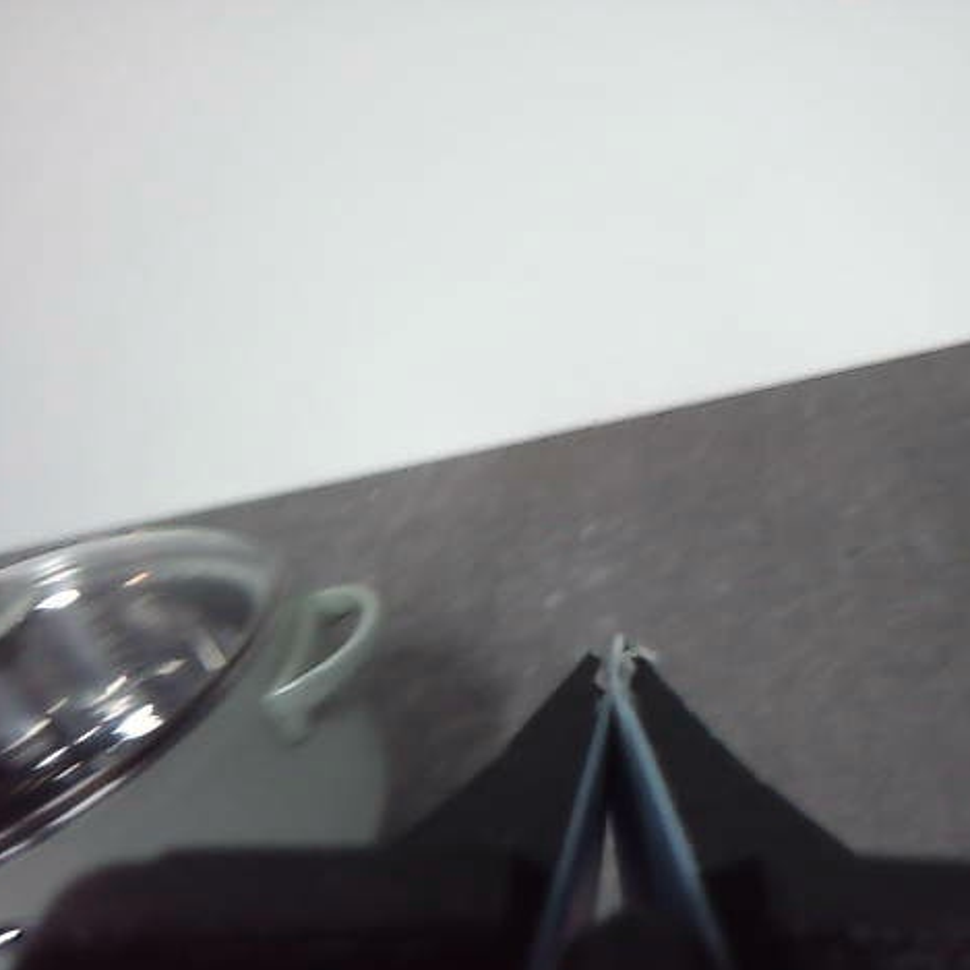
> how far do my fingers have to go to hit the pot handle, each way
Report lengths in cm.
11.8 to the left, 12.1 down, 18.6 forward
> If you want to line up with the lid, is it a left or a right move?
left
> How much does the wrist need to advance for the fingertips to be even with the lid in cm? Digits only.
27.6
